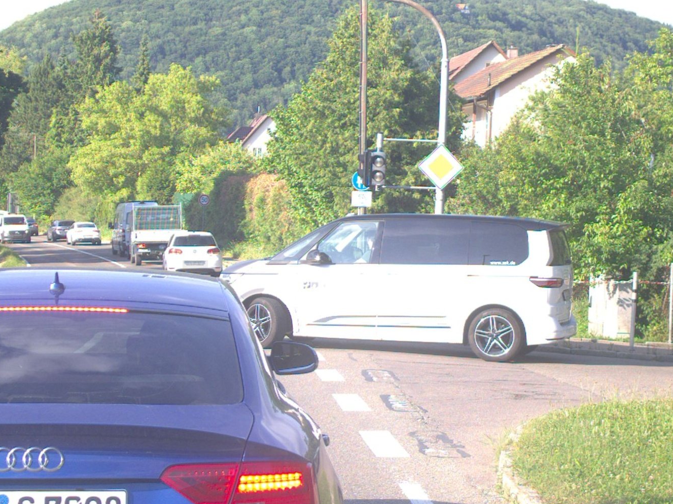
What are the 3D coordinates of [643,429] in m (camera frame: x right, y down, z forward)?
(2.26, 1.30, 12.86)

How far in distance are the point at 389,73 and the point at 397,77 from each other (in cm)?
48

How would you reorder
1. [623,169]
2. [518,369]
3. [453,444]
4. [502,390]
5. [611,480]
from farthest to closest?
[623,169], [518,369], [502,390], [453,444], [611,480]

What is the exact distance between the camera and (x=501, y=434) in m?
13.7

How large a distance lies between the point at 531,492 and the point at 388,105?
43.5 m

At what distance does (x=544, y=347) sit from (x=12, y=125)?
59.5 metres

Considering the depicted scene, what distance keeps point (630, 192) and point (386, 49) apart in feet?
86.3

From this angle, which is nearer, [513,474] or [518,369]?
[513,474]

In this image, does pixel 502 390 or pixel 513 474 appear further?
pixel 502 390

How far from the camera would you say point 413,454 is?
12205mm

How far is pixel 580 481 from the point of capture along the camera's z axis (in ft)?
32.9

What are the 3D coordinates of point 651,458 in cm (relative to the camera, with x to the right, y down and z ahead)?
(205, 133, 1138)

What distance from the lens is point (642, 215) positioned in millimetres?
28022

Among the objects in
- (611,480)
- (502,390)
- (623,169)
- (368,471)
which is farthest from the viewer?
(623,169)

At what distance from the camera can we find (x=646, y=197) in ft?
90.1

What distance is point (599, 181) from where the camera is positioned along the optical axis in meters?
27.9

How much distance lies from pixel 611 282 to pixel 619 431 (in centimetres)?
1607

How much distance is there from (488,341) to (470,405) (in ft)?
22.1

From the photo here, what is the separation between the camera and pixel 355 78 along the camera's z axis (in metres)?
54.3

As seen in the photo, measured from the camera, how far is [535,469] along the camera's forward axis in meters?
10.3

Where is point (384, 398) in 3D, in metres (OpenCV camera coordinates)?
(0.44, 1.36, 16.17)

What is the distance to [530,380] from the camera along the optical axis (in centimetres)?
1963

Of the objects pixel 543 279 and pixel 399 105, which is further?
pixel 399 105
